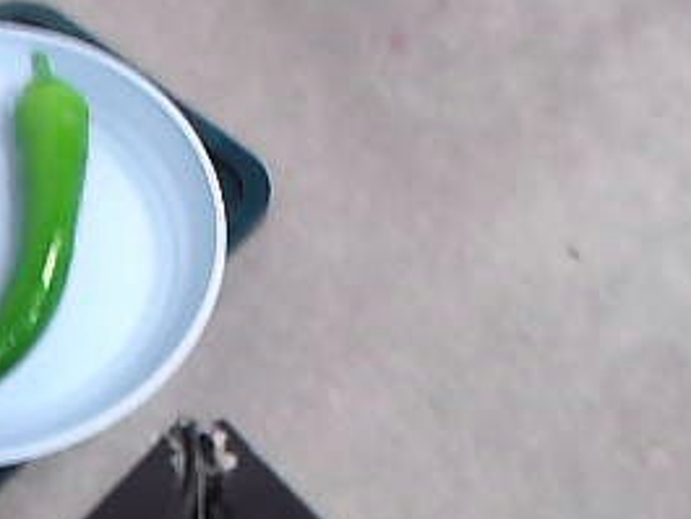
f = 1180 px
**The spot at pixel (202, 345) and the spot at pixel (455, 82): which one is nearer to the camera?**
The spot at pixel (202, 345).

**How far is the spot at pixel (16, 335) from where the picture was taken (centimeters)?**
43.4 cm.

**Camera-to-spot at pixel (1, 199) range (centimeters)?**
47.8 cm.

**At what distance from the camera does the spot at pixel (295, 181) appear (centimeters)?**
51.9 cm.

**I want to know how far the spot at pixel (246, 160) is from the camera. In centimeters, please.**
51.2 cm.

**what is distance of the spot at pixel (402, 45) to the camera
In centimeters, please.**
57.5 cm.

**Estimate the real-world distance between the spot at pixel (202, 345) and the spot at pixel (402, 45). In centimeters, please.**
19.4 cm.

